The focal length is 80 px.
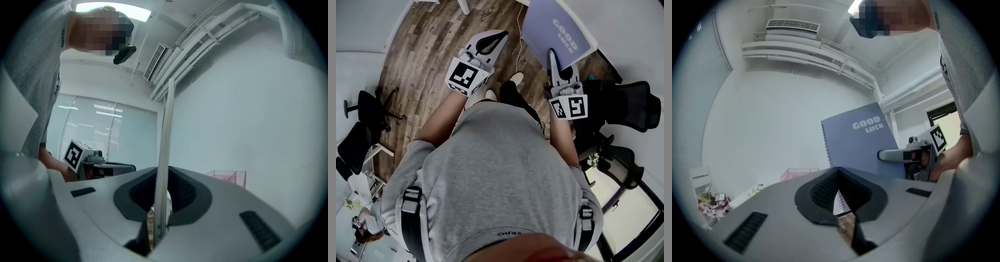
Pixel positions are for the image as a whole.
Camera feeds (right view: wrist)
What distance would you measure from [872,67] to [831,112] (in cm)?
165.2

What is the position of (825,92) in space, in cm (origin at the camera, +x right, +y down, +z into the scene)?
(-20.4, -71.1, 140.7)

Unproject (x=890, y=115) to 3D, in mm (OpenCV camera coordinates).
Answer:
(1101, -277, 1367)

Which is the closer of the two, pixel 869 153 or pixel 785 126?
pixel 869 153

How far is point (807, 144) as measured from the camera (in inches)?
39.93

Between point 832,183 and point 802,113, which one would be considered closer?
point 832,183

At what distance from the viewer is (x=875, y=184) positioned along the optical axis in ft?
0.19

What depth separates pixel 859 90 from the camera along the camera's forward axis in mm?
1895

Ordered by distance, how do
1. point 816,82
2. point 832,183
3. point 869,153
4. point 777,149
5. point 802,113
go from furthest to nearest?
point 816,82
point 802,113
point 777,149
point 869,153
point 832,183

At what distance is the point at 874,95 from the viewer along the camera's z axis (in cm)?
169.0

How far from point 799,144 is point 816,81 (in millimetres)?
1262

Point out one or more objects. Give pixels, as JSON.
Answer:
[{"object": "pink see-through organizer", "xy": [797, 173]}]

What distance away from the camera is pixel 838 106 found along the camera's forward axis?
4.699 ft

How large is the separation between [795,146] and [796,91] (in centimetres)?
90.6

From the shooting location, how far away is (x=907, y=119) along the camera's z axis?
1200 mm

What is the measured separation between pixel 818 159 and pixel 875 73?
248.3cm

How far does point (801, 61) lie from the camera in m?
0.99

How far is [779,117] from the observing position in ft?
3.07
